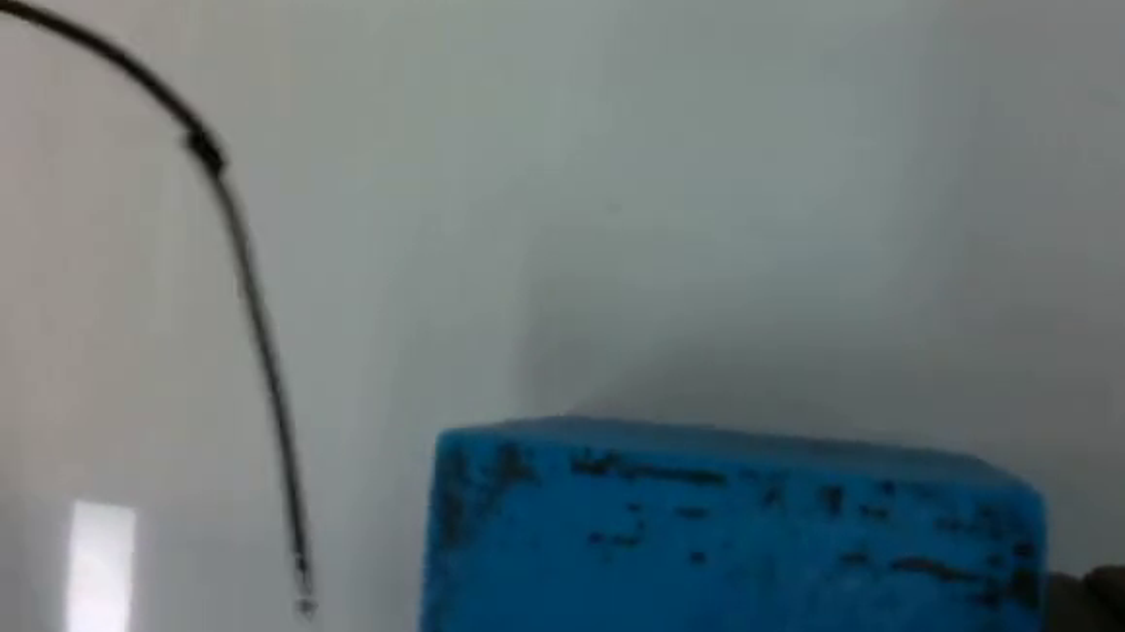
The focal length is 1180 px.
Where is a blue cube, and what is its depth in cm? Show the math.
Location: (717, 596)
Edges: (422, 594), (1042, 594)
Span in the image = 1042 - 422 = 620 px
Physical span: about 5.4 cm
Depth = focal length * physical span / span in the image = 1180 * 5.4 / 620 = 10.3 cm
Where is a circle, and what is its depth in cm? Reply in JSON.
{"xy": [243, 265], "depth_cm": 16.7}
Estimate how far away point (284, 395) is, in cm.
16.5
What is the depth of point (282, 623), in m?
0.16
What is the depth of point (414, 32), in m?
0.17
